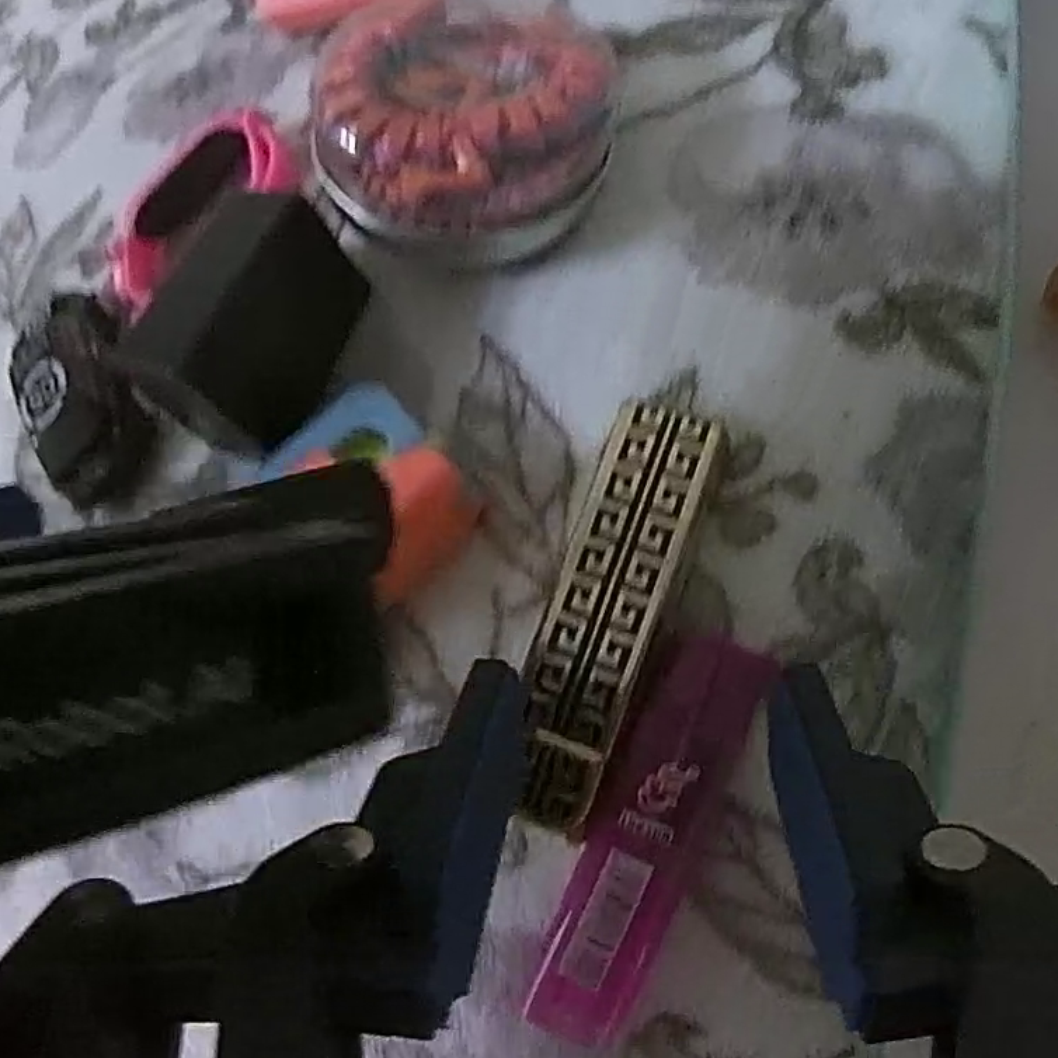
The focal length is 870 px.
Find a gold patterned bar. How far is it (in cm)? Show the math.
Pixel: (632, 531)
Endpoints: (523, 809), (683, 409)
Span in pixels = sqrt((683 - 523)^2 + (809 - 409)^2) = 431 px
True span: about 7.9 cm
Depth = focal length * true span / span in pixels = 870 * 7.9 / 431 = 15.9 cm
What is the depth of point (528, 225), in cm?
17.9
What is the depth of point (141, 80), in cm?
26.0
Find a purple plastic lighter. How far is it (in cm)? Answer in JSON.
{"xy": [663, 796], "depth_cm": 14.2}
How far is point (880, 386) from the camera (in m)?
0.171
